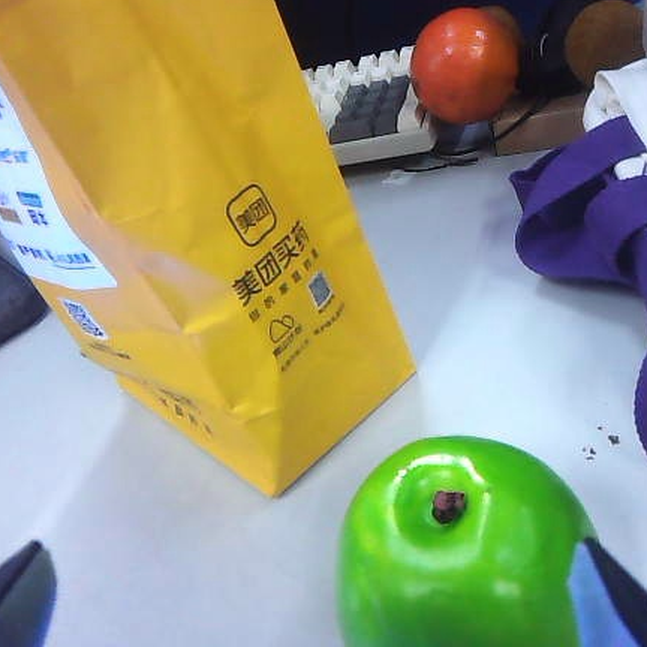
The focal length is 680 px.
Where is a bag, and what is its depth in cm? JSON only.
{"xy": [107, 77], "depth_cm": 20.6}
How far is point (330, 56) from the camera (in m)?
0.662
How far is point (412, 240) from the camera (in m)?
0.447
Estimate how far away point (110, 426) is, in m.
0.376
